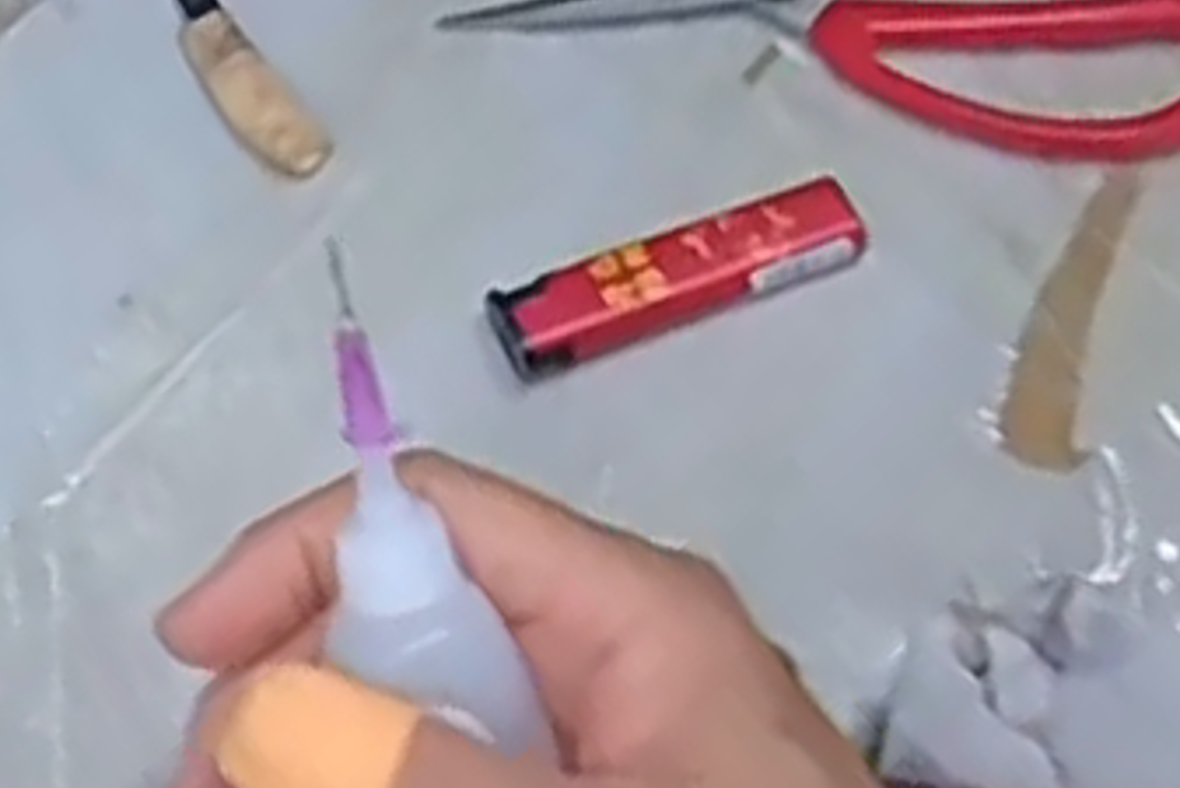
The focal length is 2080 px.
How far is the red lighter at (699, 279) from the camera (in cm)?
41.1
